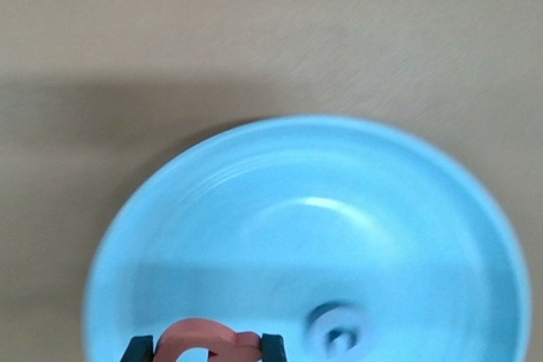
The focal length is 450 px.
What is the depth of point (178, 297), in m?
0.21
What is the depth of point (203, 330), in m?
0.14
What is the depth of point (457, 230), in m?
0.20
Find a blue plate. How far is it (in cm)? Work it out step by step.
Location: (336, 235)
Opposite edges: (110, 227), (529, 306)
Size in the image = sqrt((529 - 110)^2 + (306 - 227)^2) = 426 px
Actual size ≈ 18.4 cm
Depth = focal length * actual size / size in the image = 450 * 18.4 / 426 = 19.4 cm
